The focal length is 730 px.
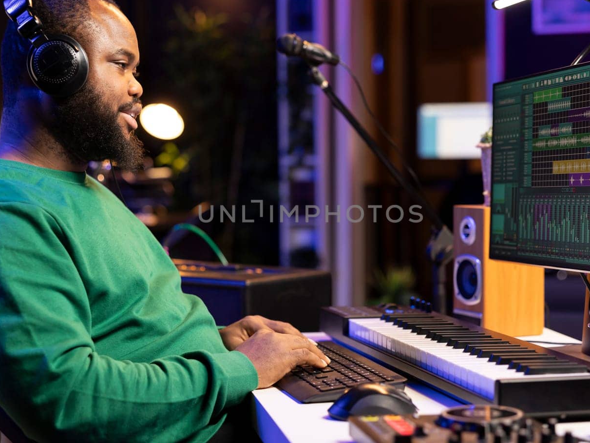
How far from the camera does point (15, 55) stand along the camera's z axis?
1.25m

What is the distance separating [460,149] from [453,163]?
0.56 m

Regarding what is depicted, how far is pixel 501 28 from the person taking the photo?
4.46 metres

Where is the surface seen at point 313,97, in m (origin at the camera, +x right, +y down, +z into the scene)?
(0.12, -0.83, 4.94)

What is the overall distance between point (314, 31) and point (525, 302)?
11.8 feet

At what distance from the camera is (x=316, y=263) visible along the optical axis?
16.0 feet

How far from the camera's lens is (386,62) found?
635 centimetres

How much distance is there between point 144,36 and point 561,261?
5017 millimetres

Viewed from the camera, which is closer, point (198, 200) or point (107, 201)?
point (107, 201)

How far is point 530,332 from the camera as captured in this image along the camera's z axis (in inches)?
63.3

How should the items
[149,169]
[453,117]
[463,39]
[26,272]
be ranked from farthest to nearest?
[463,39] → [453,117] → [149,169] → [26,272]

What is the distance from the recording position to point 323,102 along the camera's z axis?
491cm

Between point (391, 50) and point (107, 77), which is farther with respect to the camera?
point (391, 50)

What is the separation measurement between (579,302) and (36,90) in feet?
3.75

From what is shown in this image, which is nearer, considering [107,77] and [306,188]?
[107,77]

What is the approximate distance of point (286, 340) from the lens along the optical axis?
1.22 metres

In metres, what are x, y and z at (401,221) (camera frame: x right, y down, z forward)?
(0.82, 0.00, 5.67)

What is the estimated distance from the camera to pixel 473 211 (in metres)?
1.67

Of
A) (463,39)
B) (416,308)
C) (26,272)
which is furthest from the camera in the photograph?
(463,39)

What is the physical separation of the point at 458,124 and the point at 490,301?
15.4 feet

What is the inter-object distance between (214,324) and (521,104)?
74 cm

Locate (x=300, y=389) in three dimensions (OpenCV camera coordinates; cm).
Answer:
(1, 25, 112)

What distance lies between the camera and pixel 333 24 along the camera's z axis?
4947 mm
